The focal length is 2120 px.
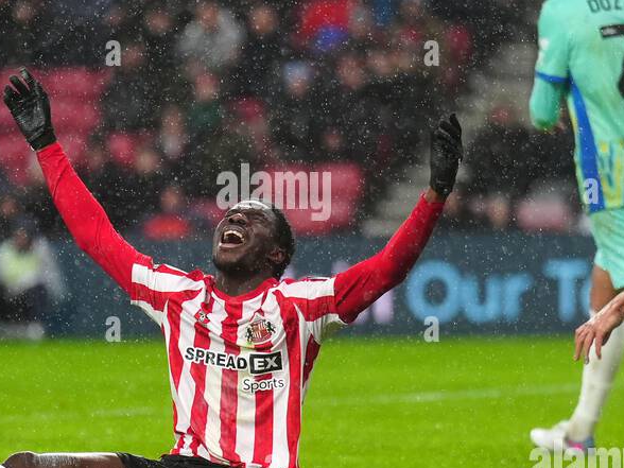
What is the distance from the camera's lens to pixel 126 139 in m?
18.5

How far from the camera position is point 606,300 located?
30.9ft

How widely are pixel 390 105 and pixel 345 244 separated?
6.02 feet

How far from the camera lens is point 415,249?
6.05 m

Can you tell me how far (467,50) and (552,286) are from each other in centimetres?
275

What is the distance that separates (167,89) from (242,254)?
12.6m

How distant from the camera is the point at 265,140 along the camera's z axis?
60.6 ft

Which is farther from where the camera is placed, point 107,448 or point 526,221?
point 526,221

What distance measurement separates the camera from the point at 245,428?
6304 mm

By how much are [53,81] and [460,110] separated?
3.78 meters

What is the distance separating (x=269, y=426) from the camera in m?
6.31

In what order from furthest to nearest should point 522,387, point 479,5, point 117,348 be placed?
point 479,5 > point 117,348 > point 522,387

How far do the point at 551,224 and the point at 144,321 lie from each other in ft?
11.9

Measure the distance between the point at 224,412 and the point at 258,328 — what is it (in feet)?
0.90

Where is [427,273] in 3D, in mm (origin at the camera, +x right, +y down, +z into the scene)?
(978, 334, 18035)

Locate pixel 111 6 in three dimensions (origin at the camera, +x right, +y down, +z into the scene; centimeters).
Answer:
(-182, -207, 1926)

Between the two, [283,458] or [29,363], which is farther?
[29,363]

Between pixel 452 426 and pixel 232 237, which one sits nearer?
pixel 232 237

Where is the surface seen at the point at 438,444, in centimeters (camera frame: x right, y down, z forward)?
(59, 97, 983)

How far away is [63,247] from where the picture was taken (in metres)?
17.9

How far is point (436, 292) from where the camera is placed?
1805 cm

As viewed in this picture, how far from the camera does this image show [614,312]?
6325mm

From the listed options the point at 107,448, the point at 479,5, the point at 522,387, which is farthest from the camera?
the point at 479,5
